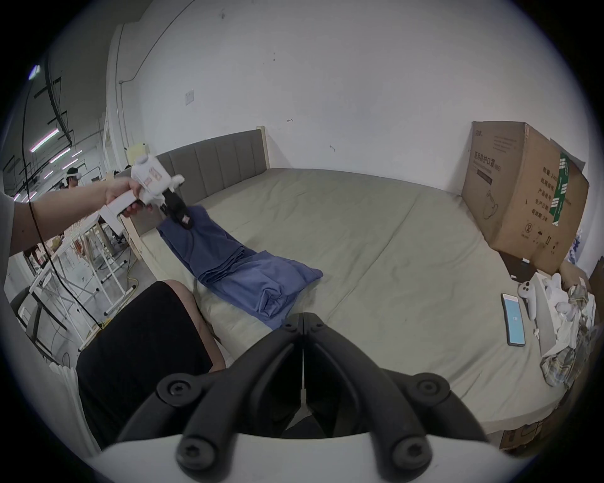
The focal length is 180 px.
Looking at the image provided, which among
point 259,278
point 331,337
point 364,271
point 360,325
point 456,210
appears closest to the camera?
point 331,337

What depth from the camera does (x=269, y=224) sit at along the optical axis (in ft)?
2.10

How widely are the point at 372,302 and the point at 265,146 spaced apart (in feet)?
4.76

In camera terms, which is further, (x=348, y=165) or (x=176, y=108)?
(x=176, y=108)

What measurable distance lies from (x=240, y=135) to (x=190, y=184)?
1.743 ft

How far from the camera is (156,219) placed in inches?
30.09

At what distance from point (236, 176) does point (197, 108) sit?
1294 millimetres

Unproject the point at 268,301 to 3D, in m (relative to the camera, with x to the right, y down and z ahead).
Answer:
(-0.064, 0.113, 0.326)

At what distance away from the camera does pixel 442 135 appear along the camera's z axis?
72.5 cm

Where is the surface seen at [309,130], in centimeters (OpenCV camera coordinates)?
(5.3, -81.2, 115.0)

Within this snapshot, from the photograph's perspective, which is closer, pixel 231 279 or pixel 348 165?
pixel 231 279

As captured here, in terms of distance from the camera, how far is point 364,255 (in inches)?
18.43

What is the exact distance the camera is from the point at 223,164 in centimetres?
105.7

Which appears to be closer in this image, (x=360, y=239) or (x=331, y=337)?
(x=331, y=337)

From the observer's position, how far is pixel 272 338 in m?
0.08

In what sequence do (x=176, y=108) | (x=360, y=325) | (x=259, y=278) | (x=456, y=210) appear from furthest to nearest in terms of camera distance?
(x=176, y=108) → (x=456, y=210) → (x=259, y=278) → (x=360, y=325)

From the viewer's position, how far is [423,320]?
0.29 m

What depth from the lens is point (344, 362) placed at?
60 millimetres

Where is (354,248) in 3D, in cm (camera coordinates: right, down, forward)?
(15.0, 2.0, 49.3)

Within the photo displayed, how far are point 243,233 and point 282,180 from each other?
0.59 metres

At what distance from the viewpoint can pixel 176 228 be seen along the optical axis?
1.238 ft

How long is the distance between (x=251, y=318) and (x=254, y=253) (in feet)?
0.63

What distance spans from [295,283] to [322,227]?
0.968ft
